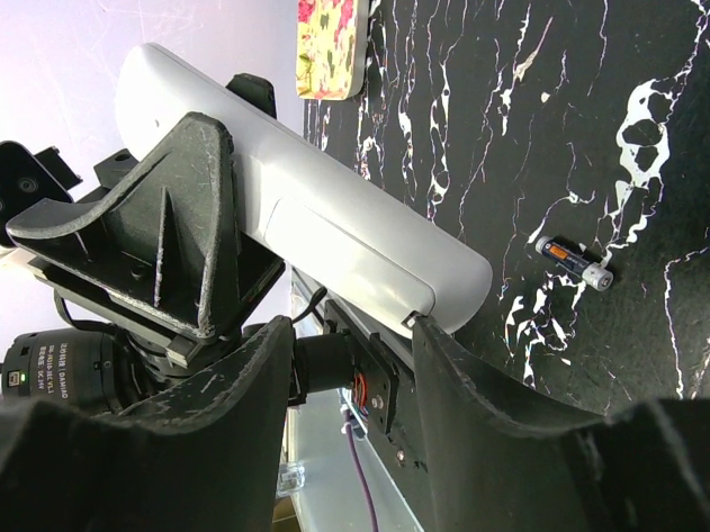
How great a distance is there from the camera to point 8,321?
654mm

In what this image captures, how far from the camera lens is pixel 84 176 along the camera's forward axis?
610 millimetres

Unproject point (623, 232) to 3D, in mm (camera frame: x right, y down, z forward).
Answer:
(122, -15, 197)

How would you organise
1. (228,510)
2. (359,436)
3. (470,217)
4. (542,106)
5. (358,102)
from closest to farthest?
1. (228,510)
2. (542,106)
3. (470,217)
4. (358,102)
5. (359,436)

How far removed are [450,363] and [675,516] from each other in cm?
6.8

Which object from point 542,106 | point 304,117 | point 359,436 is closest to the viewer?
point 542,106

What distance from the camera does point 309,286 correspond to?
68.8 centimetres

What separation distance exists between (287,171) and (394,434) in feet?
1.15

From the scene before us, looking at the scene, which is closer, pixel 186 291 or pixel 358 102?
pixel 186 291

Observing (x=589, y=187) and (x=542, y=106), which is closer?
(x=589, y=187)

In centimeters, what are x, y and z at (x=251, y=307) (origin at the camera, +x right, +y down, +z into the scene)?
(-4.4, 1.8, 18.9)

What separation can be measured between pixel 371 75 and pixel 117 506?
0.44 metres

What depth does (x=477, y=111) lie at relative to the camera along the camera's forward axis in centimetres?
28.8

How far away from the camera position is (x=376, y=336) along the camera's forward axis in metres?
0.46

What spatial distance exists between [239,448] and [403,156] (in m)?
0.34

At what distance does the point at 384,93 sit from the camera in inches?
16.13

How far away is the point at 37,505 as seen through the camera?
0.116 feet

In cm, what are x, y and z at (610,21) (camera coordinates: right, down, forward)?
(11.5, -11.0, 19.7)

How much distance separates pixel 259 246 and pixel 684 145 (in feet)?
0.57

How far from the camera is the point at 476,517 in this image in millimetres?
73

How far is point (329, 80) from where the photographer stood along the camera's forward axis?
0.53 meters

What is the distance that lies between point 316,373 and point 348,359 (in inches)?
1.52

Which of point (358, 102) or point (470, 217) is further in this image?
point (358, 102)
